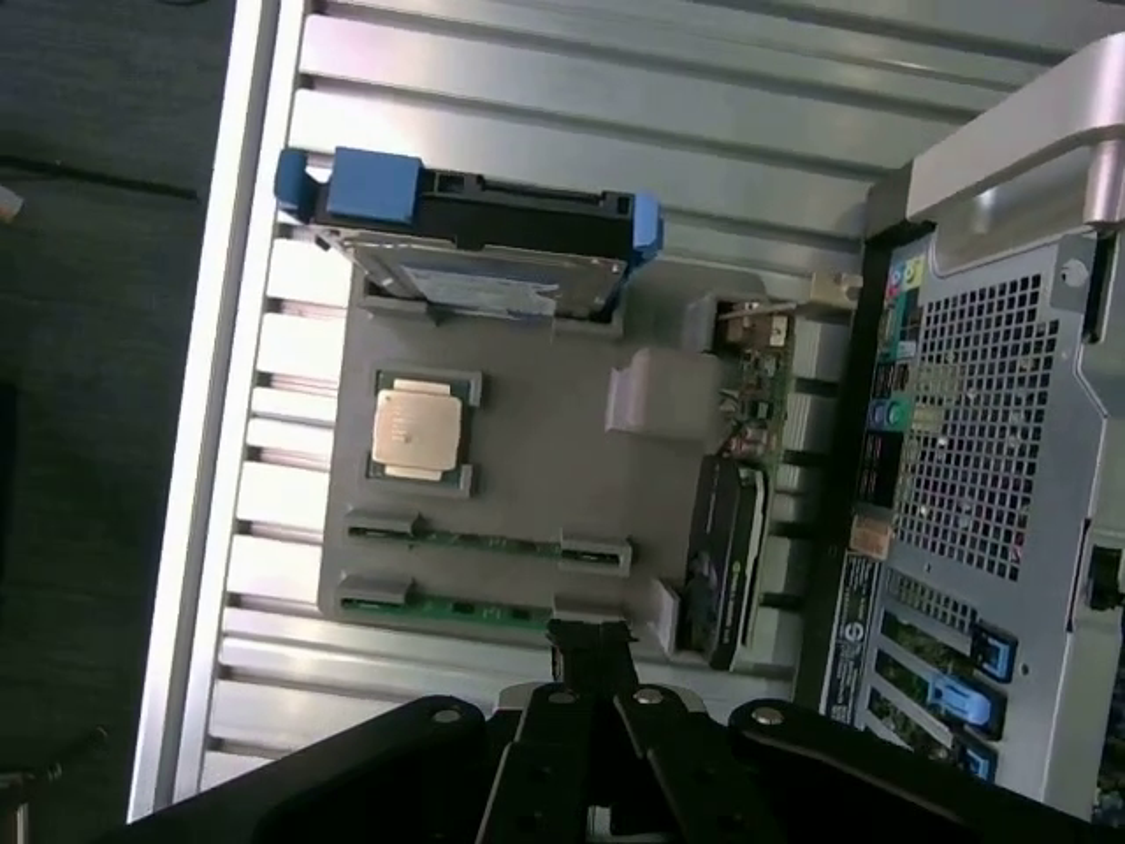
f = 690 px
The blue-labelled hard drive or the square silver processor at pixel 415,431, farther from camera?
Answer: the square silver processor
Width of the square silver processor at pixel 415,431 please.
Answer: approximately 4.3cm
